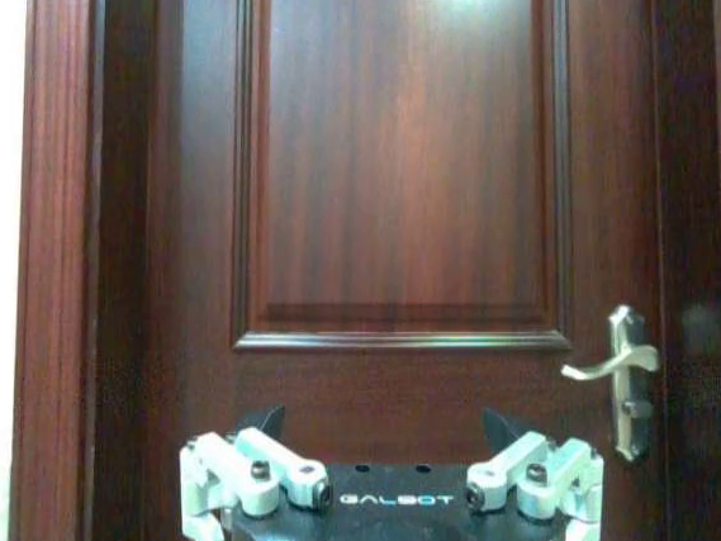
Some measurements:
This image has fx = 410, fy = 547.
[request] What's the camera's distance to the spot at (29, 241)? [inches] A rough figure will do. Just the number.
[reply] 18
[request] Could you estimate how far the spot at (36, 507) is from the camera? [inches] A rough figure will do. Just the number.
[reply] 17
[request] Say which is more distant from the camera: the spot at (695, 440) or the spot at (629, 67).
[reply] spot at (629, 67)
[request] How far away from the viewer does the spot at (119, 235) sit? [inches] A rough figure will do. Just the number.
[reply] 19
[request] camera to the spot at (607, 413) distance pls
[inches] A rough figure will do. Just the number.
[reply] 21
[request] Does the spot at (326, 164) sit beyond the 10 in mark from the camera? Write 1 for yes and 0 for no.
[reply] 1
[request] How far are the spot at (326, 164) and the spot at (629, 67) from each other? [inches] A rough figure will do. Just the number.
[reply] 16
